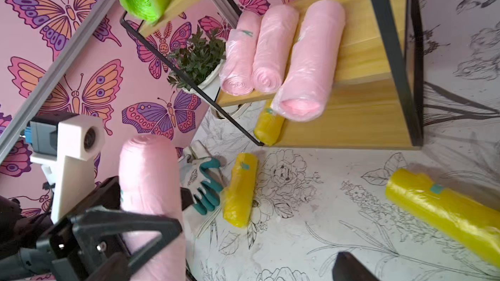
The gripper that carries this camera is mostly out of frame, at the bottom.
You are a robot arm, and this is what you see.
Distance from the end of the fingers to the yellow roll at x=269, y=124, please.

approx 41.9 centimeters

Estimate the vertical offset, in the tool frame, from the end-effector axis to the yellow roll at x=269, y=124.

down 12.3 centimeters

